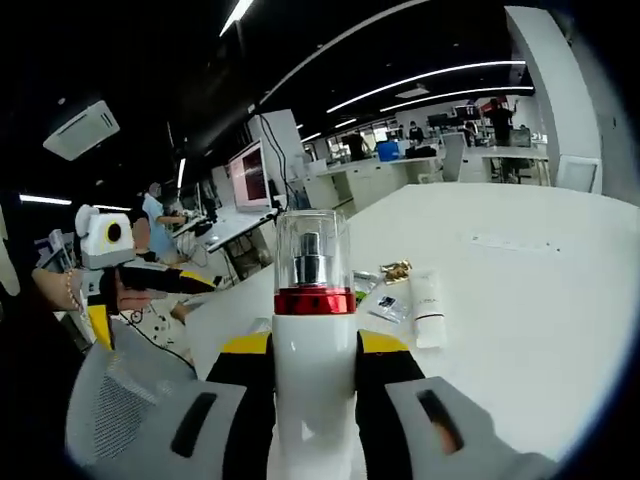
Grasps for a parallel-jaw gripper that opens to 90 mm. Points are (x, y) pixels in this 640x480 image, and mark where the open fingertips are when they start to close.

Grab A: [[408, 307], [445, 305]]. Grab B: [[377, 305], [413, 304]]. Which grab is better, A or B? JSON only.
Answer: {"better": "A", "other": "finger_hits_object"}

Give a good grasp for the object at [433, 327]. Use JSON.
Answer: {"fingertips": [[405, 306], [447, 300]]}

